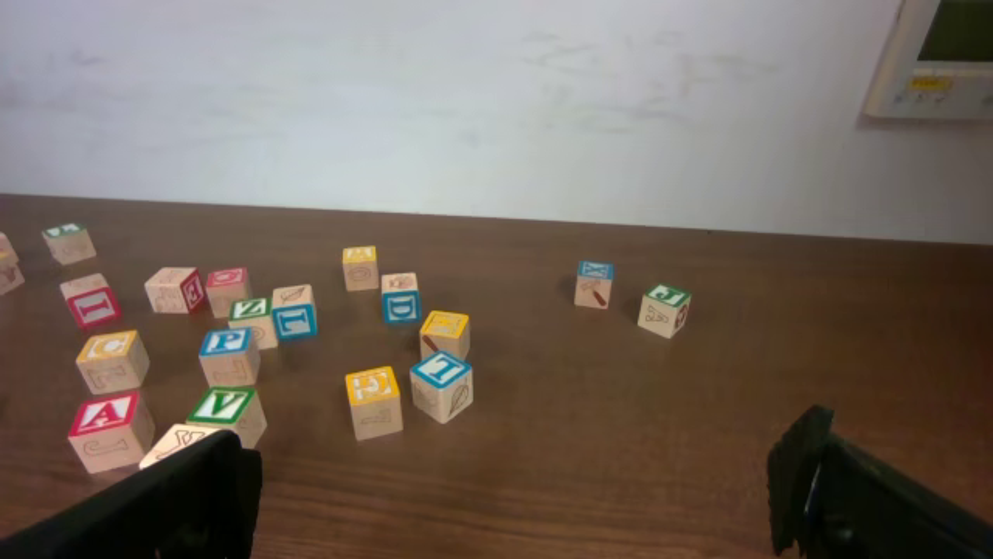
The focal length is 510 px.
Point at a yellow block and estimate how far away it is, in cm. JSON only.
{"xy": [370, 385], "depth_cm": 31.8}
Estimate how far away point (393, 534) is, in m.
0.265
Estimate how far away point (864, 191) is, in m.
0.579
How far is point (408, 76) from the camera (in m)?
0.569
